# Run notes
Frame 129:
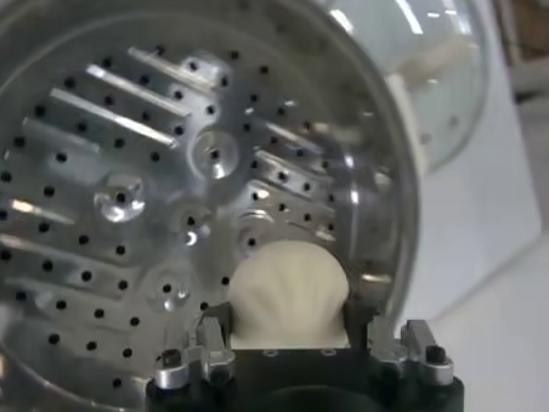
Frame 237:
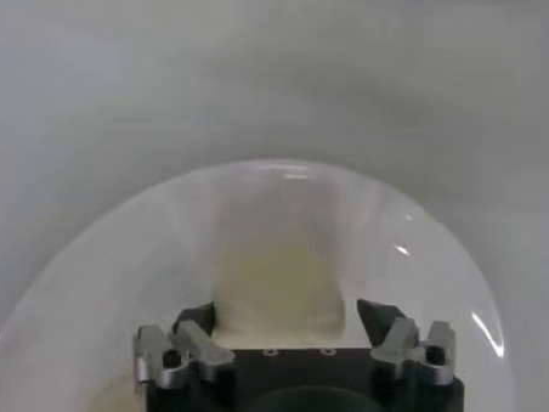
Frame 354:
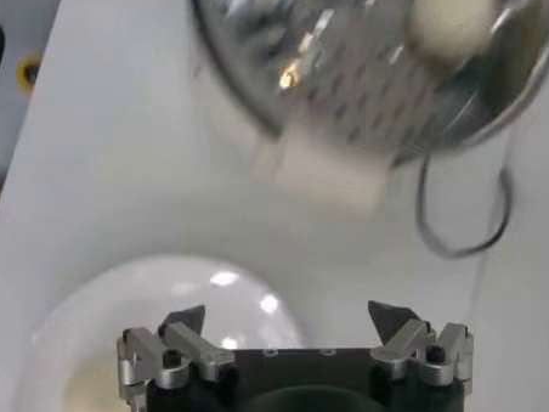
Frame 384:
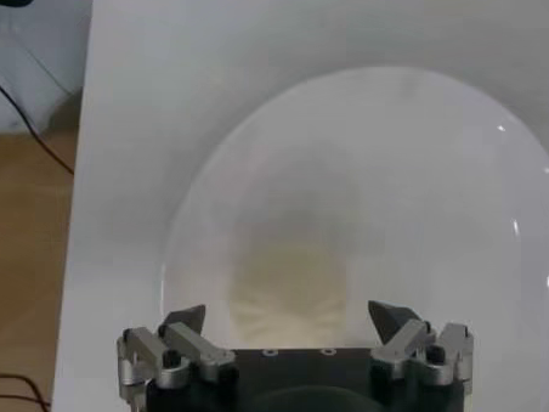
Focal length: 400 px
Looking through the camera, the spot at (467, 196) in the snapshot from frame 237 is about 0.276 metres away.
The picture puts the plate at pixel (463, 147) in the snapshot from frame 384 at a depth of 0.297 metres.
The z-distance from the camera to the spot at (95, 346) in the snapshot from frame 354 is 0.417 metres.
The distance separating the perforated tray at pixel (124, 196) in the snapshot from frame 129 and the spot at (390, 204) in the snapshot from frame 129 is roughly 0.189 metres.
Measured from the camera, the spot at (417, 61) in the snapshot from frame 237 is 0.267 metres away.
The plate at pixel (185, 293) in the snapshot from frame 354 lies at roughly 0.439 metres from the camera.
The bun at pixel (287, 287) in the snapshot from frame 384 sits 0.288 metres from the camera.
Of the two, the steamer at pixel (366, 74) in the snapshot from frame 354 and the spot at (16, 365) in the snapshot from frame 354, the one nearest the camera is the steamer at pixel (366, 74) in the snapshot from frame 354.
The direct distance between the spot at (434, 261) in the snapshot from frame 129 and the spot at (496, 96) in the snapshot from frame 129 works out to 0.268 metres.
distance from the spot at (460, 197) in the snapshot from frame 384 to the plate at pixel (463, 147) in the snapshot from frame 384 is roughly 0.037 metres
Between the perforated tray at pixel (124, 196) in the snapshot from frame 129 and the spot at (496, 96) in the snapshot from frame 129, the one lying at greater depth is the spot at (496, 96) in the snapshot from frame 129.
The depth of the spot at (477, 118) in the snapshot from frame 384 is 0.292 metres.
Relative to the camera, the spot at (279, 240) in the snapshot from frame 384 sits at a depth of 0.284 metres.
